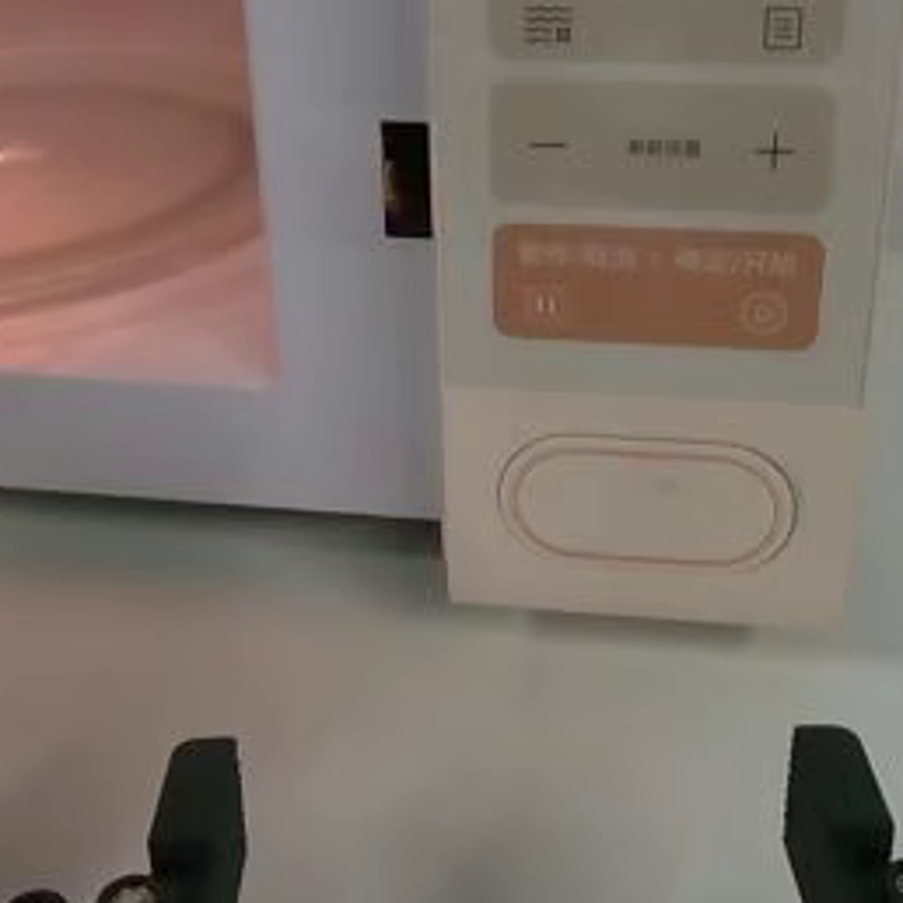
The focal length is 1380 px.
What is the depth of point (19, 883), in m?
0.241
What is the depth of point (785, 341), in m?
0.250
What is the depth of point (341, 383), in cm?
27.9
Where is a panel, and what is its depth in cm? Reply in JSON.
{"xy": [652, 505], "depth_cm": 26.9}
